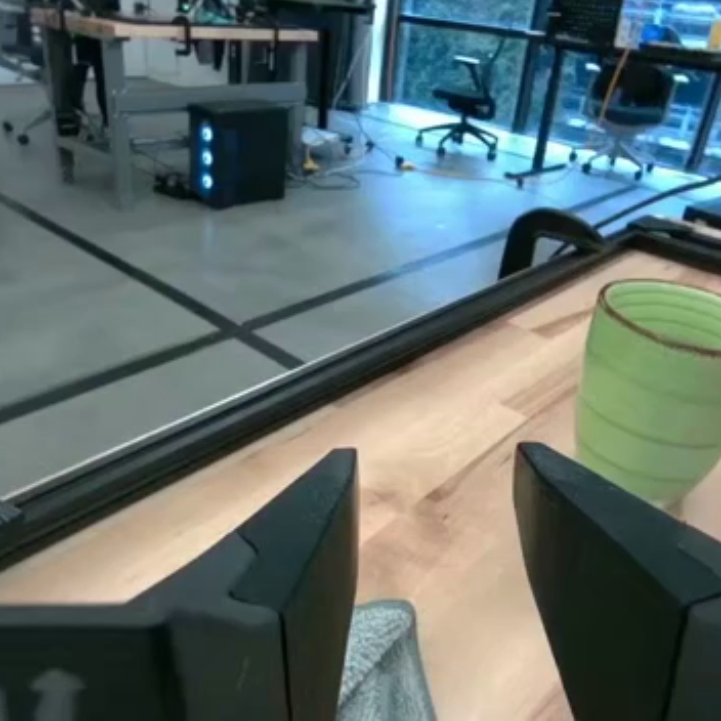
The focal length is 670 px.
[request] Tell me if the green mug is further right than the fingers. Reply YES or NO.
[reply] YES
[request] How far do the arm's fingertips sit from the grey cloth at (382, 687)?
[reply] 15.9 centimetres
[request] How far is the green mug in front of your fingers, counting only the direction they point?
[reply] 18.6 centimetres
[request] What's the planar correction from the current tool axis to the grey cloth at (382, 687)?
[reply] left 0.7 centimetres; down 13.4 centimetres
